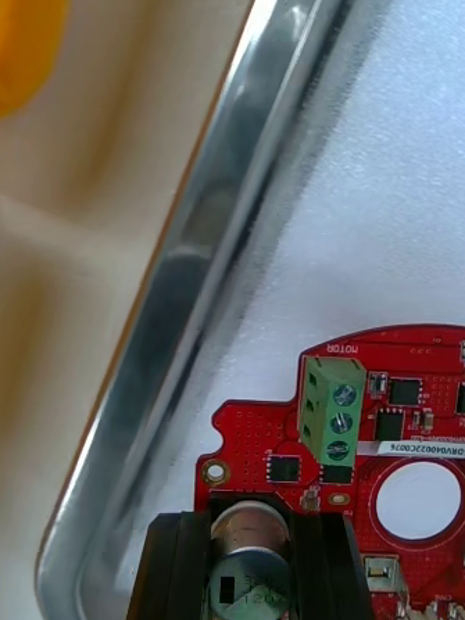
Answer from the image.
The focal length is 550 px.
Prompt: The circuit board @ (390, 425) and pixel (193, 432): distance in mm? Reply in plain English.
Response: The distance of the circuit board @ (390, 425) from pixel (193, 432) is about 54 mm.

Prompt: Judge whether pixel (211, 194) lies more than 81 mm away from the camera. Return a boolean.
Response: True

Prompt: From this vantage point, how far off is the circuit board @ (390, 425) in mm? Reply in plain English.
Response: The camera sees the circuit board @ (390, 425) at a depth of 132 mm.

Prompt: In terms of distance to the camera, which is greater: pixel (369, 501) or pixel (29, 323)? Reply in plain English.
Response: Of pixel (369, 501) and pixel (29, 323), the one sitting further away is pixel (29, 323).

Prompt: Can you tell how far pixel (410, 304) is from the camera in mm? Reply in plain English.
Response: Pixel (410, 304) is at a depth of 143 mm.

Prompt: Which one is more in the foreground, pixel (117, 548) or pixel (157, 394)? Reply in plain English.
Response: In this photo, of pixel (117, 548) and pixel (157, 394), the one closer to the camera is pixel (157, 394).

